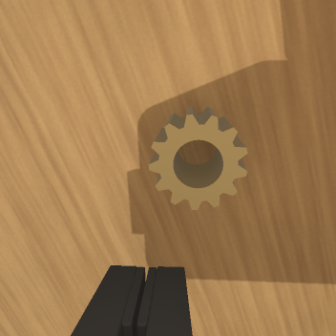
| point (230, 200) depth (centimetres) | 9 |
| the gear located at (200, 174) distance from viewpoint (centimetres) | 8 |
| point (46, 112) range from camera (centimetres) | 9 |
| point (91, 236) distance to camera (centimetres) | 10 |
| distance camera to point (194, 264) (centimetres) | 10 |
